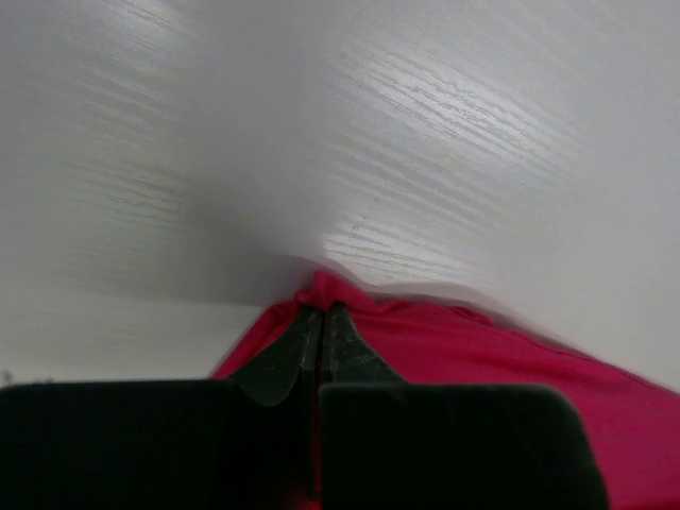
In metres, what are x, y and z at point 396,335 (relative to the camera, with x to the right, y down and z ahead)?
(0.021, 0.029, 0.161)

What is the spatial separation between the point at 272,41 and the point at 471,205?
0.264ft

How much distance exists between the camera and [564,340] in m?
0.191

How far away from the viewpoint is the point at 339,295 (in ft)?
0.481

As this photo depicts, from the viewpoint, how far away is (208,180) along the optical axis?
11.9 cm

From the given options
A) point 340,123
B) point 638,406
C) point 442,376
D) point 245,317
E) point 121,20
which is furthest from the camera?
point 638,406

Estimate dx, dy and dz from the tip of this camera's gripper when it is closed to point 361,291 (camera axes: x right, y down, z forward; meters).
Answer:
(0.013, -0.005, 0.002)

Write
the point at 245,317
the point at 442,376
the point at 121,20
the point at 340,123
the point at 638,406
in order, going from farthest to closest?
the point at 638,406
the point at 442,376
the point at 245,317
the point at 340,123
the point at 121,20

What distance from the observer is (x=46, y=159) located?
0.107 meters

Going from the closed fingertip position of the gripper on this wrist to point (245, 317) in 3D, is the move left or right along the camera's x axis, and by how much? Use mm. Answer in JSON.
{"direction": "left", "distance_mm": 29}

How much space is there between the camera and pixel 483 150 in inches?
5.17

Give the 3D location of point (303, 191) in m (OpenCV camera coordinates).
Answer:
(-0.012, -0.021, 0.126)

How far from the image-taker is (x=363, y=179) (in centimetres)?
12.8

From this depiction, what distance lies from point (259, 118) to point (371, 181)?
0.038 metres

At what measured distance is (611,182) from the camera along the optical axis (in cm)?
14.8

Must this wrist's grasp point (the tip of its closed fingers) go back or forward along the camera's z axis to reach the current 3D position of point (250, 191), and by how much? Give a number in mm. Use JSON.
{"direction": "back", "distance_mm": 26}

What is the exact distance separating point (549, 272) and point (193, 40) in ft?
0.486

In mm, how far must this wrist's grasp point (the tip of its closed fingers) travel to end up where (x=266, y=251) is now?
31

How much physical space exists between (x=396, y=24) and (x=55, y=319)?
0.445 feet

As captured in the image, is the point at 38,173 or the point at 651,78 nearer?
the point at 38,173

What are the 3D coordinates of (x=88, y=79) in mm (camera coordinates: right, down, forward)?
(-62, -44, 100)

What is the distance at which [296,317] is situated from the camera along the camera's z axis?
0.124 m

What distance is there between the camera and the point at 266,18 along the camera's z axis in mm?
101

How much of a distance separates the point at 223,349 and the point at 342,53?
0.107m

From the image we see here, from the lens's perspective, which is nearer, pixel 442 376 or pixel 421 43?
pixel 421 43

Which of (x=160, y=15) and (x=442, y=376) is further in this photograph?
(x=442, y=376)
